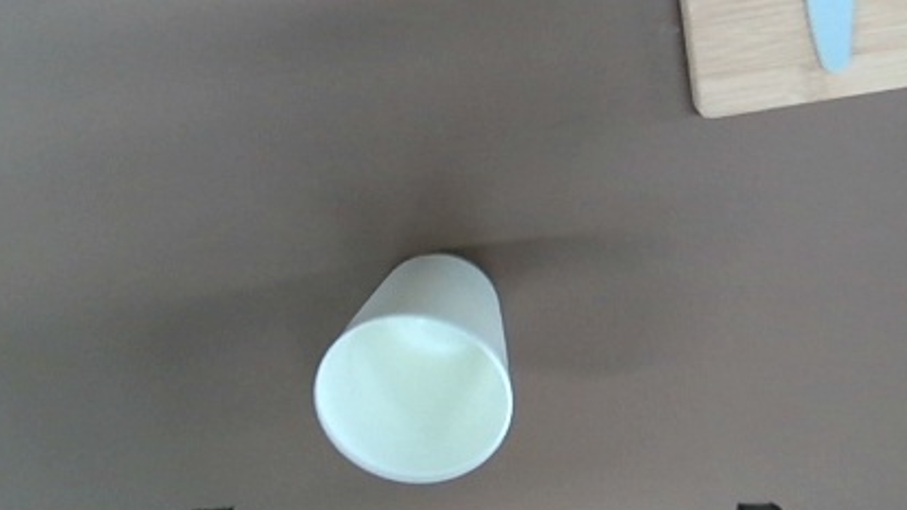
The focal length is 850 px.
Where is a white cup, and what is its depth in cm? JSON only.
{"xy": [417, 373], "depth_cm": 38.7}
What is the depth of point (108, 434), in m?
0.43
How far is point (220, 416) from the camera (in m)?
0.42
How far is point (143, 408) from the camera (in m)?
0.42
